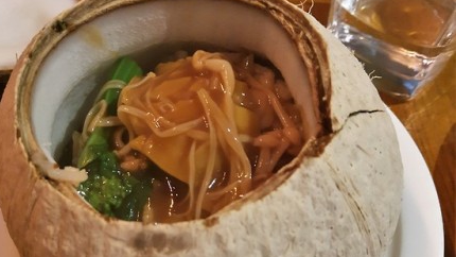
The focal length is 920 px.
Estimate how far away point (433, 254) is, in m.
0.34
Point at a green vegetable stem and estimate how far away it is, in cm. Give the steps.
Position in the image: (105, 161)
Edge pixels: (111, 215), (118, 60)
Span in pixels = sqrt((118 - 111)^2 + (215 - 60)^2) = 155 px
True span ≈ 5.4 cm
Distance from the camera = focal length * true span / span in pixels = 920 * 5.4 / 155 = 32.1 cm
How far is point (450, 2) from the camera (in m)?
0.42
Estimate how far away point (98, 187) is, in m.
0.32
